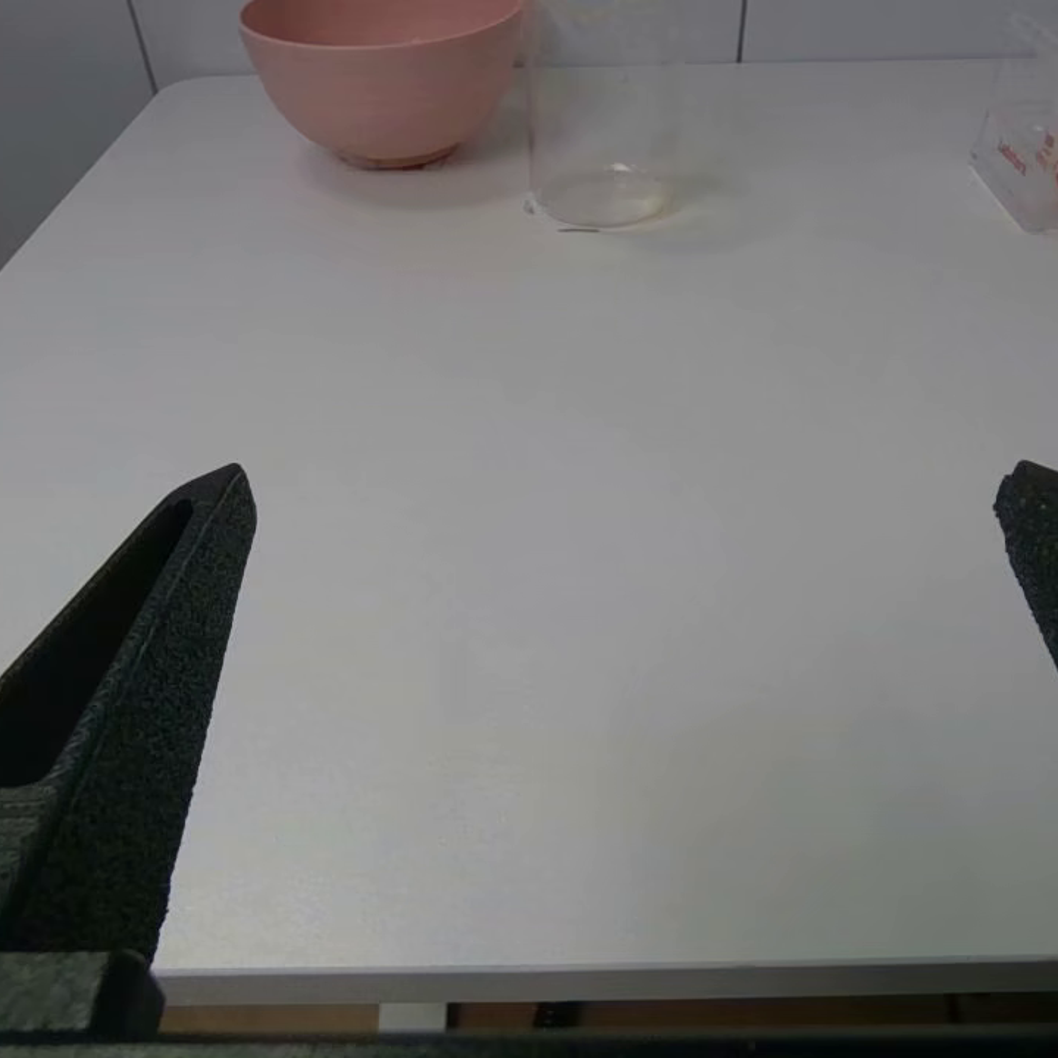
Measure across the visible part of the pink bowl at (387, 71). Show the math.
Actual span ≈ 12.6 cm
Edge pixels: (263, 84), (509, 84)
Span in the image = 509 − 263 = 246 px
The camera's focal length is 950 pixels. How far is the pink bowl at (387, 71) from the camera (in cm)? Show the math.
Distance from the camera = focal length × actual span / span in the image = 950 × 12.6 / 246 = 48.7 cm
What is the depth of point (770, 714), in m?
0.26
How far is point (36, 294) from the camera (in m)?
0.43
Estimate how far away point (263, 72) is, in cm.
48.3
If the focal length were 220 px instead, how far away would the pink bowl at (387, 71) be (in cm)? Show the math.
Distance from the camera = focal length × actual span / span in the image = 220 × 12.6 / 246 = 11.3 cm
